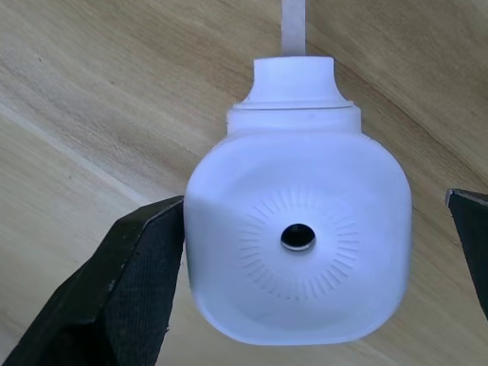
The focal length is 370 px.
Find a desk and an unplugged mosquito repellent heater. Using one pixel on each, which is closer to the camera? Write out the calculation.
Desk: at (480, 63), depth: about 11.8 cm
Unplugged mosquito repellent heater: at (298, 238), depth: about 9.0 cm
Depths: 9.0 < 11.8
Answer: unplugged mosquito repellent heater
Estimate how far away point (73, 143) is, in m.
0.118
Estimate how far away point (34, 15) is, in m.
0.108
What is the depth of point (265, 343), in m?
0.093
